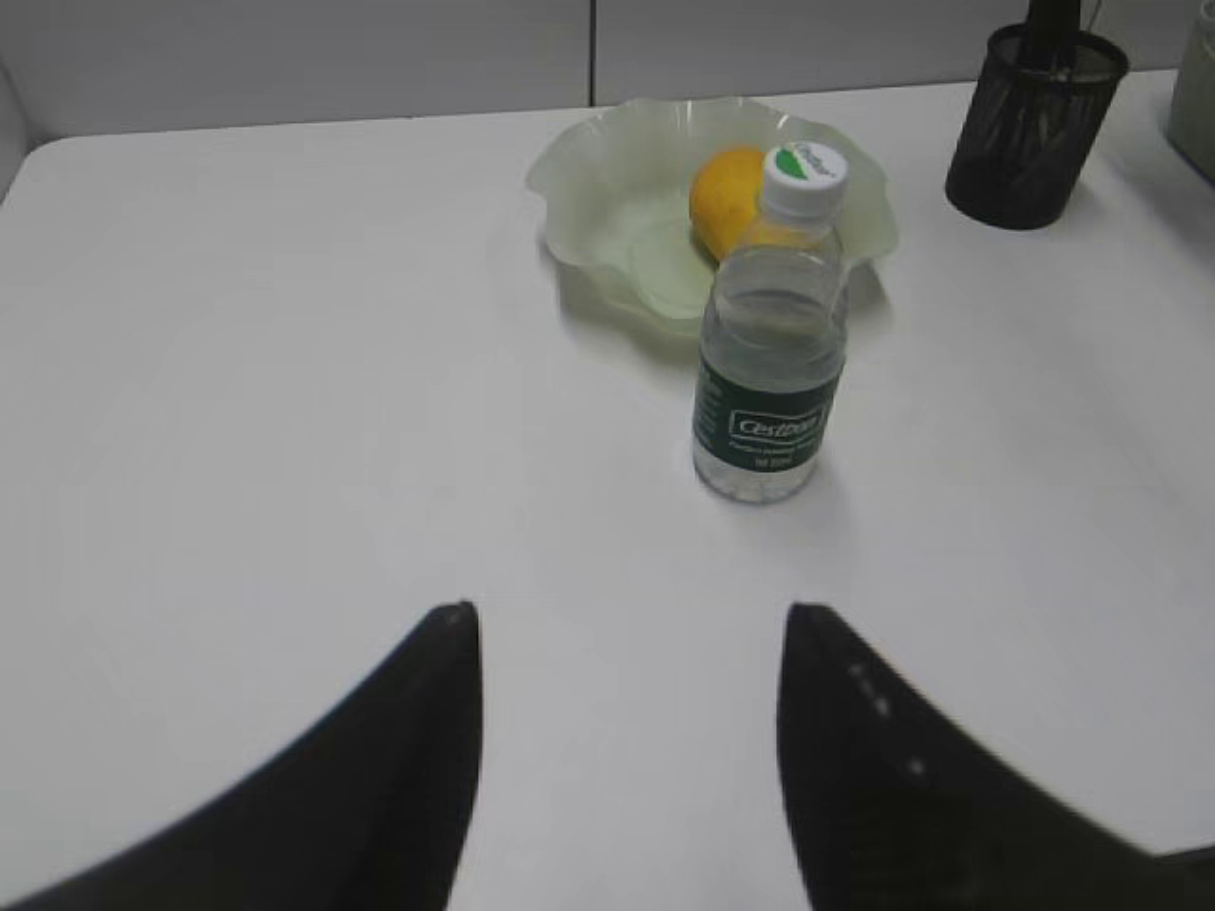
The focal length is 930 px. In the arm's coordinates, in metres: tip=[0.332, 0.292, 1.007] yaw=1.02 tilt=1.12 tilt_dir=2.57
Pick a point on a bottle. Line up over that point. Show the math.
Bottle: pixel (767, 380)
Spot straight below the gripper: below the picture
Offset right in the picture ≈ 0.070 m
Offset up in the picture ≈ 0.218 m
Picture right, in the arm's axes = (cos(yaw), sin(yaw)) = (cos(1.02), sin(1.02)) = (0.523, 0.852)
Picture up, in the arm's axes = (-sin(yaw), cos(yaw)) = (-0.852, 0.523)
Move = offset right × picture right + offset up × picture up = 0.070 × (0.523, 0.852) + 0.218 × (-0.852, 0.523) = (-0.149, 0.174) m
Goal = tip + move = (0.332, 0.292) + (-0.149, 0.174) = (0.183, 0.466) m
Distance to move = √((-0.149)² + 0.174²) = 0.229 m
Lined up before moving (within 0.02 m)? 0.229 ≥ 0.02, so no
